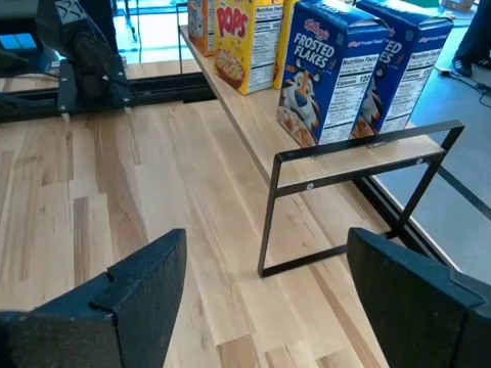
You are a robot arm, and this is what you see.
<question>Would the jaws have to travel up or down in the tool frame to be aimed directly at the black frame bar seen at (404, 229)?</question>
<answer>down</answer>
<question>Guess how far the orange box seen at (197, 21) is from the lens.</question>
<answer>approx. 46.4 cm</answer>
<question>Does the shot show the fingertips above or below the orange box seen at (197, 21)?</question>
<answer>below</answer>
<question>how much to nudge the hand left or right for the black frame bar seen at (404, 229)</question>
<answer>right by 20.7 cm</answer>
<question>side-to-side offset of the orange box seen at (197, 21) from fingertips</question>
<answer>left by 7.2 cm</answer>
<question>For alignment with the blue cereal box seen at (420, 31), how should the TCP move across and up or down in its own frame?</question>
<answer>right by 13.1 cm, up by 7.8 cm</answer>
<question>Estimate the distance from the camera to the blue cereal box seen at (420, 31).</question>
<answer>approx. 25.9 cm</answer>
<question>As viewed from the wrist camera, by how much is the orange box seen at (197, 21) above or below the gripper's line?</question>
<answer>up by 10.7 cm</answer>
